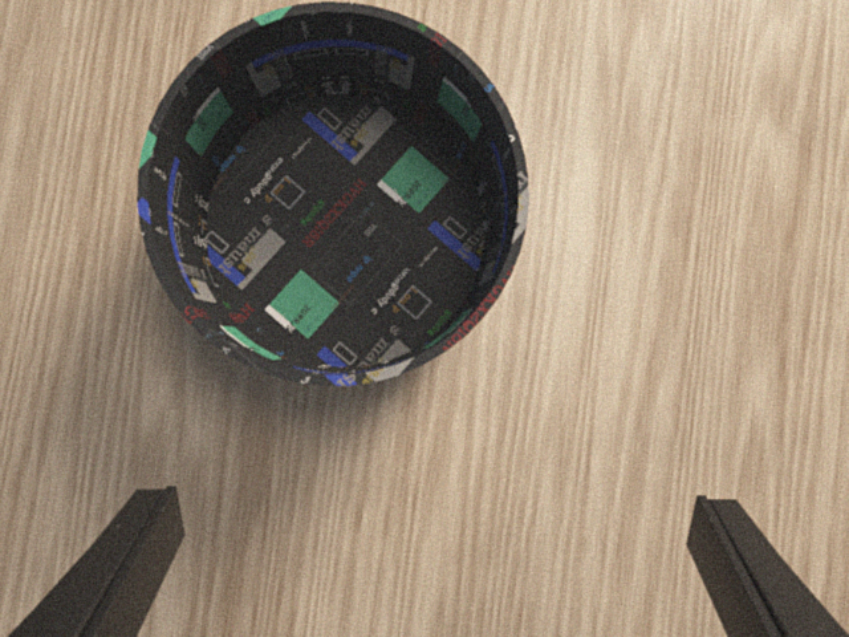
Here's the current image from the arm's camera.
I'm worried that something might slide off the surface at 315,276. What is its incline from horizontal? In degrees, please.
0 deg
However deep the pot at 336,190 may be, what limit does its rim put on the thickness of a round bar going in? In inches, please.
4.0 in
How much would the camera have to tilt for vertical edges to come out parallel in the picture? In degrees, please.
85 deg
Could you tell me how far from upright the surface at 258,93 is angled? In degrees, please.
3 deg
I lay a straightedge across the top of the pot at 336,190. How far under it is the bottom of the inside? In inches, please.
2.1 in
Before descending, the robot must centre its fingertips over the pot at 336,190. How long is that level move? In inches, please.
3.1 in
